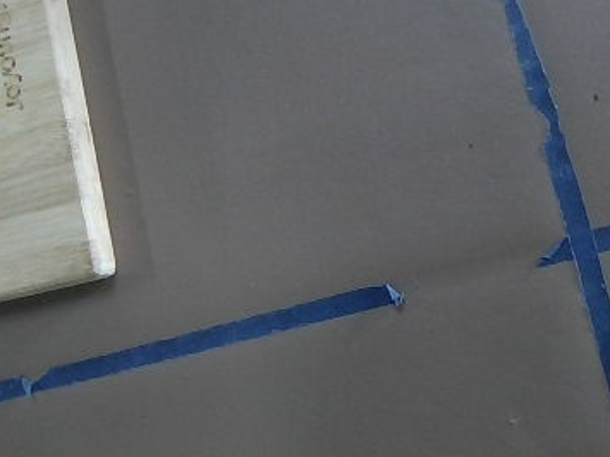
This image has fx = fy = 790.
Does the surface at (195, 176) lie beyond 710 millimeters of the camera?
No
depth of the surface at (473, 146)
337 millimeters
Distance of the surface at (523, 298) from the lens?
331 millimeters
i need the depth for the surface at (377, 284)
349 millimeters
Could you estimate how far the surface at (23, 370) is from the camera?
401 millimeters
